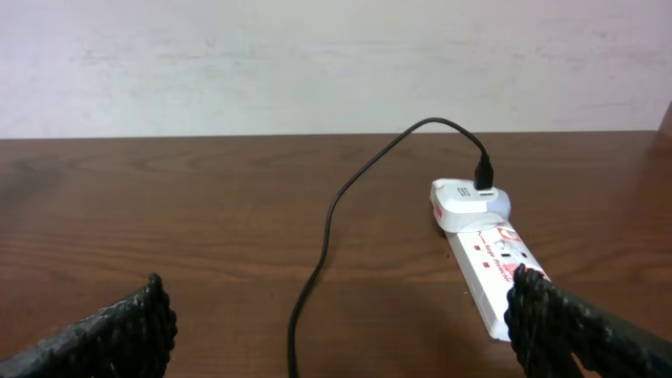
### Say how far the tool tip is from the socket at <488, 267>.
[A] 24.0 centimeters
[B] 13.7 centimeters
[C] 42.0 centimeters
[D] 73.4 centimeters
[A] 24.0 centimeters

### How far ahead of the fingertips is the charger at <328, 219>, measured along the gripper's pointing direction?
[A] 13.0 centimeters
[B] 26.9 centimeters
[B] 26.9 centimeters

### Is my end effector aligned on the charger at <328, 219> inside 5 centimeters?
[A] No
[B] Yes
[A] No

